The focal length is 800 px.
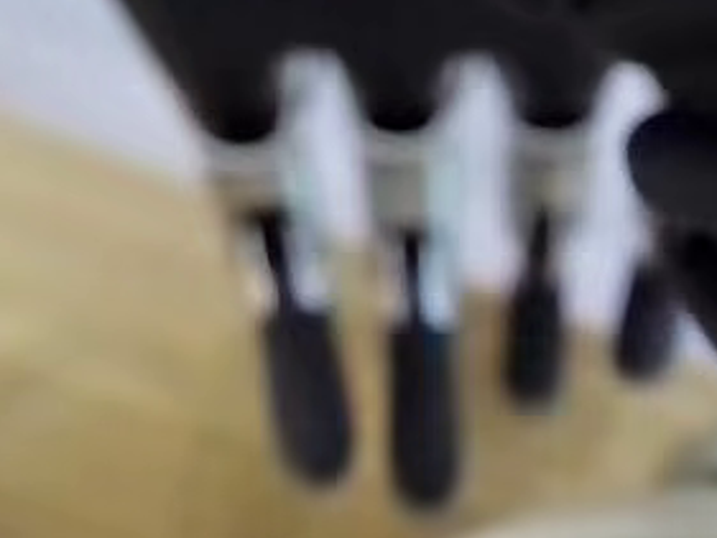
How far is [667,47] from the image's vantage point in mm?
65

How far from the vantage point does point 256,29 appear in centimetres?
10.2

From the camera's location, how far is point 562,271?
0.495ft

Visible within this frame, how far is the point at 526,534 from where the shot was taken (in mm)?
174

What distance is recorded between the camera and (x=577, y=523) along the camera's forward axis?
0.174 m

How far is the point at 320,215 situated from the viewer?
150 mm

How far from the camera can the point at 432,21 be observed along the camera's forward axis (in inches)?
3.88

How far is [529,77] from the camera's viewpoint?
10.7 centimetres

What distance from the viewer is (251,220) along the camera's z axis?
0.131 metres
